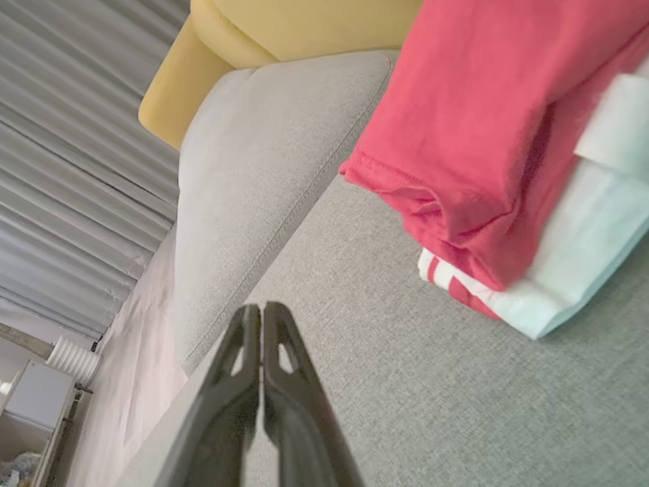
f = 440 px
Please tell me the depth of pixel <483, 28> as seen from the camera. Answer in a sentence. I'd say 0.190 meters.
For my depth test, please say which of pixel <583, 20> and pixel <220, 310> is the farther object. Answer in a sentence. Pixel <220, 310> is deeper.
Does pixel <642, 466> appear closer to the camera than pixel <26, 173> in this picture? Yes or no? yes
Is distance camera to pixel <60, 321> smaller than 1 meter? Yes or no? no
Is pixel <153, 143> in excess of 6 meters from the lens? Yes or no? no
